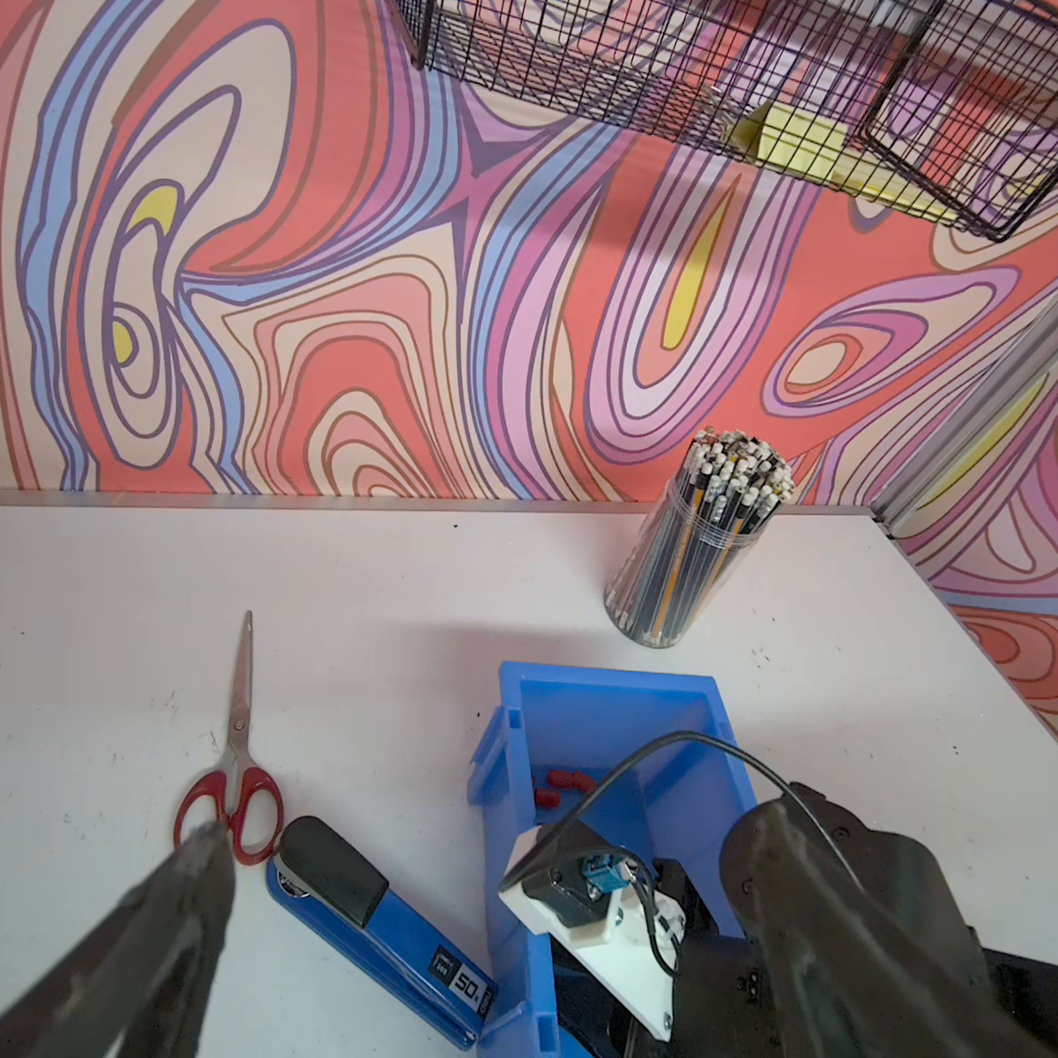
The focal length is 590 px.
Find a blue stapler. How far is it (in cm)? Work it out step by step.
Position in the image: (327, 883)
Opposite edges: (279, 845), (487, 1013)
Span in pixels = sqrt((487 - 279)^2 + (1013 - 845)^2) = 267 px
Real span: about 14.2 cm
Distance = focal length * real span / span in pixels = 590 * 14.2 / 267 = 31.4 cm
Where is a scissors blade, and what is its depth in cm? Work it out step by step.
Position in the image: (245, 644)
Opposite edges: (236, 749), (247, 612)
Span in pixels = sqrt((247 - 236)^2 + (749 - 612)^2) = 137 px
Real span: about 10.3 cm
Distance = focal length * real span / span in pixels = 590 * 10.3 / 137 = 44.4 cm
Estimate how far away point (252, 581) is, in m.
0.502
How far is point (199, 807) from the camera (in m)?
0.380
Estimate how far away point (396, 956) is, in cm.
31.8
